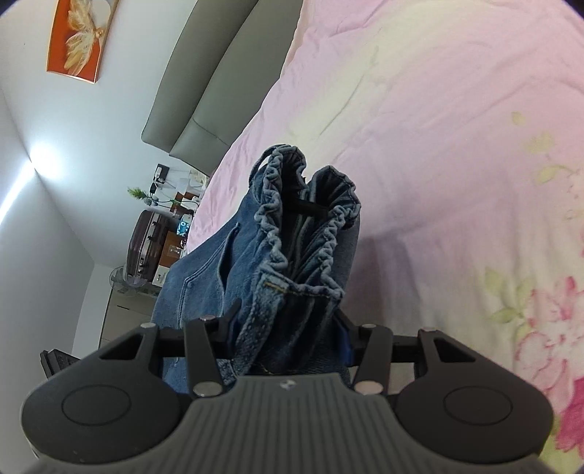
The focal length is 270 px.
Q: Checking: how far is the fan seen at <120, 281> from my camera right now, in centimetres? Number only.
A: 256.7
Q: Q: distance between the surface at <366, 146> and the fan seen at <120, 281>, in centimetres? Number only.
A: 302.6
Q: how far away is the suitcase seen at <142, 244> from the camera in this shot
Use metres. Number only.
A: 1.835
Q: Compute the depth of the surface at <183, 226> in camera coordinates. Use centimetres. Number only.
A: 185.3
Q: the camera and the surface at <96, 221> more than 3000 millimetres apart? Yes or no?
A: No.
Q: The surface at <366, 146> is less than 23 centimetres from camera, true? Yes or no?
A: No.
